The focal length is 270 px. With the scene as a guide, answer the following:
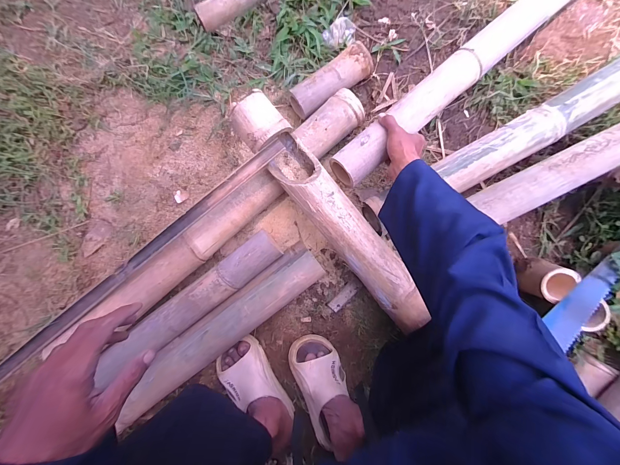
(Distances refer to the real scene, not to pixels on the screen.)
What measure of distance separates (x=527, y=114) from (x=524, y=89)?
15.8 cm

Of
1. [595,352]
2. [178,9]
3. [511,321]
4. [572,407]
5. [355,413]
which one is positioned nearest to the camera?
[572,407]

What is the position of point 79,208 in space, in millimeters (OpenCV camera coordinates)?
(-560, -59, 658)

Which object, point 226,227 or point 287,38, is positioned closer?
point 226,227

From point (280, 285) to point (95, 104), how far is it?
2.032ft

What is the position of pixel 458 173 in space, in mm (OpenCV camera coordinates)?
(298, -118, 545)

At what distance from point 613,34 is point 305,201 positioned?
2.624ft

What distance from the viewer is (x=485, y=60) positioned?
1.789ft

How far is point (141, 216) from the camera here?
67.4cm

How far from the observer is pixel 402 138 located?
1.610ft

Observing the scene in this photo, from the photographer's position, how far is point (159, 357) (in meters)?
0.589

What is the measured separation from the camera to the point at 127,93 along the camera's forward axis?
65.5 centimetres

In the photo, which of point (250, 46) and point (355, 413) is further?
point (250, 46)

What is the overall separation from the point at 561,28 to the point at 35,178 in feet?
4.272

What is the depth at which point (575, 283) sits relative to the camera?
56.2cm

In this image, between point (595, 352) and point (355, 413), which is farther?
point (595, 352)

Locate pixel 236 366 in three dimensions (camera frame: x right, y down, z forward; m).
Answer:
(-0.168, 0.306, 0.621)

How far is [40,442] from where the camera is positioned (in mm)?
210

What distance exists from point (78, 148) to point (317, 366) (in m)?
0.766

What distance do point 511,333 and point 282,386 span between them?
571mm

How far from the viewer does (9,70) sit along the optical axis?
2.132 ft

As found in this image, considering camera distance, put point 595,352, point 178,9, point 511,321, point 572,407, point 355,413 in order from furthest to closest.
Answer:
point 178,9 > point 595,352 > point 355,413 > point 511,321 > point 572,407

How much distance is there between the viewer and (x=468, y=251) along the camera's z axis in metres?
0.327
